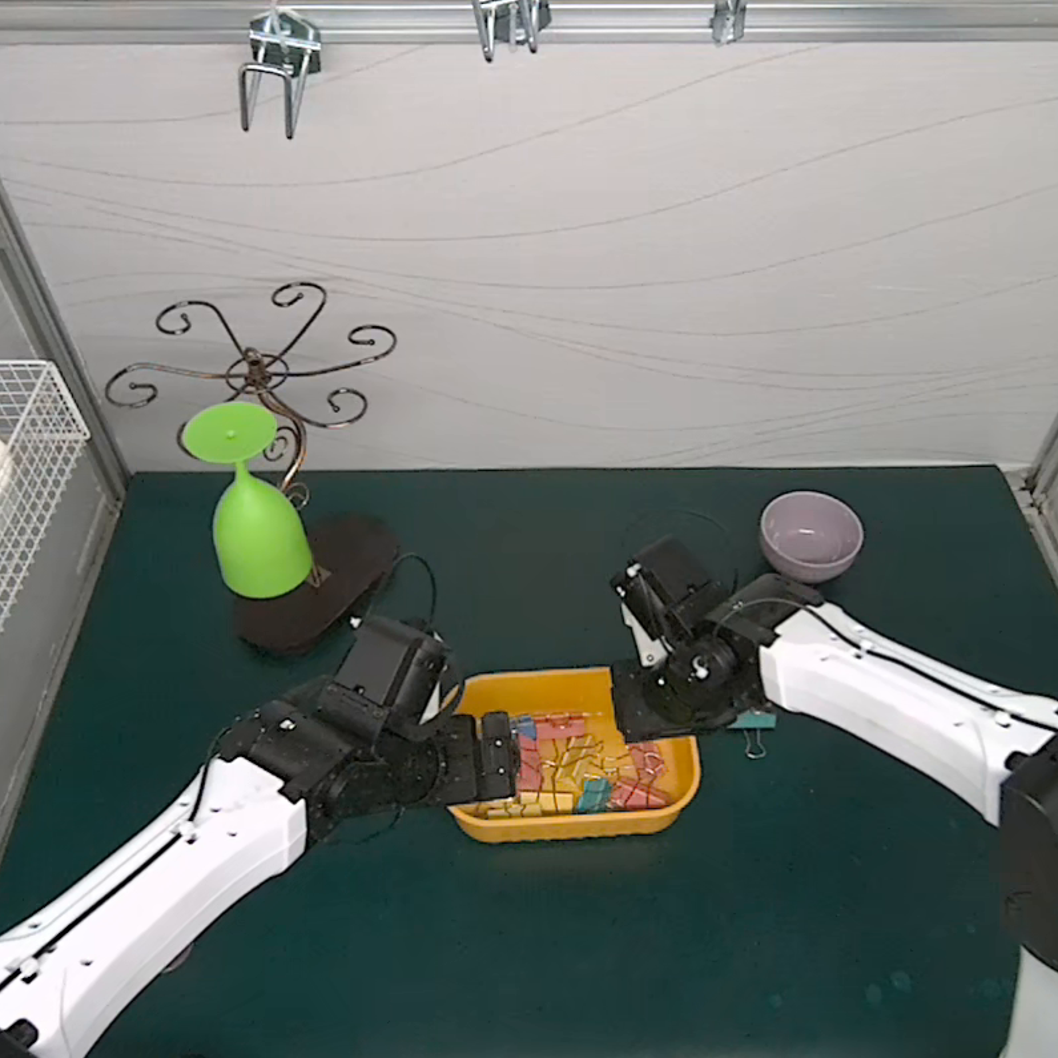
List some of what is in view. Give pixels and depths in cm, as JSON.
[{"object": "black metal cup stand", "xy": [350, 555], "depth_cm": 113.9}, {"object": "green plastic wine glass", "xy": [264, 547], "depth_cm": 87.0}, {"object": "purple ceramic bowl", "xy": [809, 535], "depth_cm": 114.9}]
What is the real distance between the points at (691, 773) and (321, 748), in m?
0.43
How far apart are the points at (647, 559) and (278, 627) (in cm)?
51.2
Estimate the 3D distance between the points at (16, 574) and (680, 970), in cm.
63.4
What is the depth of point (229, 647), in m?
1.08
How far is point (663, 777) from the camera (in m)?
0.97
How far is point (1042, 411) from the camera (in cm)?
122.0
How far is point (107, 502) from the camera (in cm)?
123.5
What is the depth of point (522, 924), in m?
0.91
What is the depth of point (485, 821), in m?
0.90
